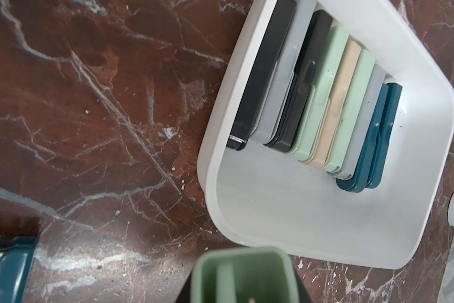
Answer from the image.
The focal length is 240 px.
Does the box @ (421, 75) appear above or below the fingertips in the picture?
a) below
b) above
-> b)
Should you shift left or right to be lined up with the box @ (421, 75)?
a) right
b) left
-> a)
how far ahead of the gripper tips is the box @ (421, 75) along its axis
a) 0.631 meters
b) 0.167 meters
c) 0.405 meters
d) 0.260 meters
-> d)
